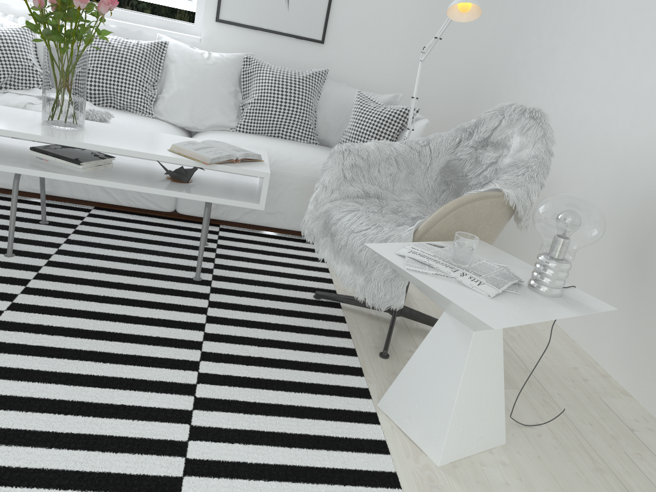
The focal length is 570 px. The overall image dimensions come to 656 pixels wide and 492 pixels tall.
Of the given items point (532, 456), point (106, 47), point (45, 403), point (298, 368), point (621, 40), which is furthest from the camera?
point (106, 47)

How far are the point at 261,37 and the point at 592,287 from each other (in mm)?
2566

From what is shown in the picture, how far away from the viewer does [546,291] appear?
1540 mm

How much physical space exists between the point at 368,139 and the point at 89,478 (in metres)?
2.34

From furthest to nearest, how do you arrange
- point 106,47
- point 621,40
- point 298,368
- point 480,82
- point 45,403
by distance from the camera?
point 480,82
point 106,47
point 621,40
point 298,368
point 45,403

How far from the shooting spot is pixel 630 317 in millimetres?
2284

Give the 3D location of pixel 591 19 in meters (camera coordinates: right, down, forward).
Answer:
(1.31, -1.13, 2.83)

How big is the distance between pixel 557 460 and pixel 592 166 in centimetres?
149

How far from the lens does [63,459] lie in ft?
4.43

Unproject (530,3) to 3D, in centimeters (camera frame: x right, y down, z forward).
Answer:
(124, -148, 347)

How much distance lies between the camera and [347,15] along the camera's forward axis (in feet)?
12.4

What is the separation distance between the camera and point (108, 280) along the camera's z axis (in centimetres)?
226

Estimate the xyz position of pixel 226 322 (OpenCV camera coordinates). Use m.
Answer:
(-0.38, 0.29, 2.12)

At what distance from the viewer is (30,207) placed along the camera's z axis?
2.83 meters

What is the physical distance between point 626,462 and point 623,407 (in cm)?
37

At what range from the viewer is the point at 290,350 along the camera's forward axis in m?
2.03

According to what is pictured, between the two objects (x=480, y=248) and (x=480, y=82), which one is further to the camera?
(x=480, y=82)

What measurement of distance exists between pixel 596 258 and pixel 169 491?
2.05 m

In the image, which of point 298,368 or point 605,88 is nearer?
point 298,368

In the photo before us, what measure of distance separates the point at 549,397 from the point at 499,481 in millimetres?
601

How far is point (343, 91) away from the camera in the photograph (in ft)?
11.5

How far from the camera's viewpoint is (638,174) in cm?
235

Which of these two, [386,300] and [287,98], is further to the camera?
[287,98]
